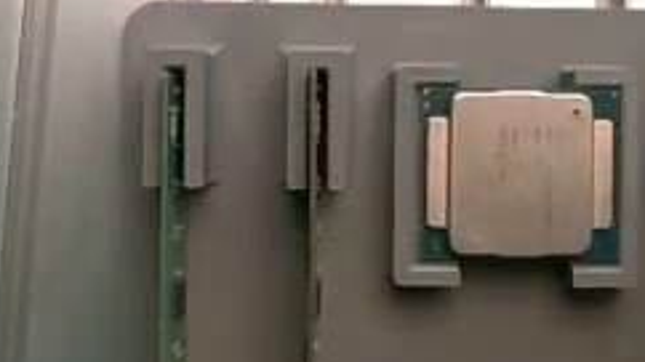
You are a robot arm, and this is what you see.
* **the square silver processor chip at (521, 147) - width:** 39mm
